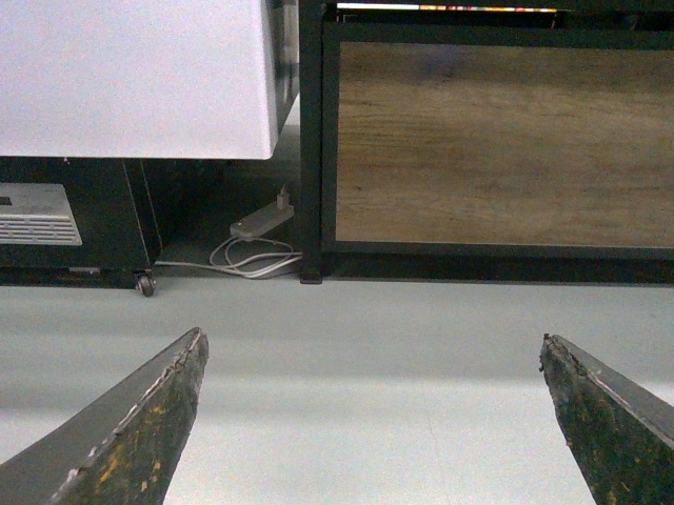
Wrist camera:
(1) Where along the depth axis is the spot at pixel [611, 457], counting from the camera? I need it in mm. Leave out the unit.
Solution: 77
(2) From this vantage point, how far off is the spot at pixel [325, 125]? I need it in mm. Leave out the unit.
Solution: 800
(3) Is the spot at pixel [372, 68] or the spot at pixel [136, 436] the nearer one?
Solution: spot at pixel [136, 436]
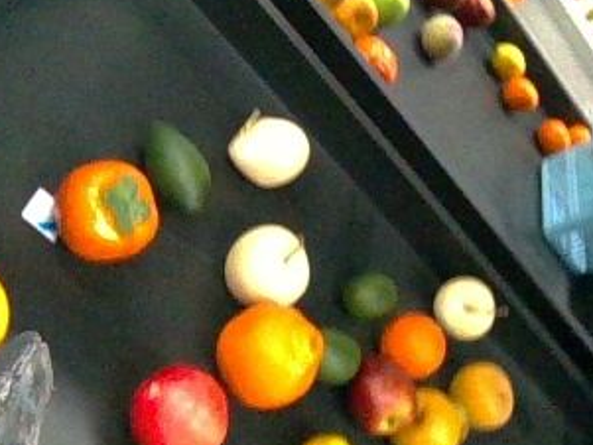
(4) Where along the depth axis is the spot at pixel [357, 130], counting from the camera? I need it in mm. Leave out the unit.
Solution: 1025
(5) From this vantage point, how far off is the spot at pixel [361, 44]? I need it in mm. Leave out the unit.
Solution: 1185
(6) Is the spot at pixel [349, 272] or the spot at pixel [556, 331] the nearer one?
Solution: spot at pixel [349, 272]
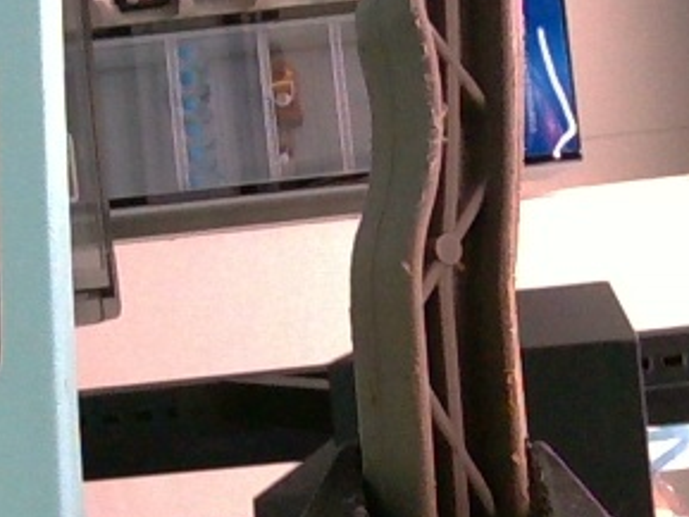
(7) Where along the depth axis is the spot at pixel [227, 427], counting from the camera? I need it in mm. Leave out the unit.
Solution: 702
(8) From this vantage point, how far off is the spot at pixel [604, 461]? I need it in mm. Leave out the unit.
Solution: 297
(9) Is the spot at pixel [63, 480] or the spot at pixel [470, 141] the nearer one?
Solution: spot at pixel [470, 141]
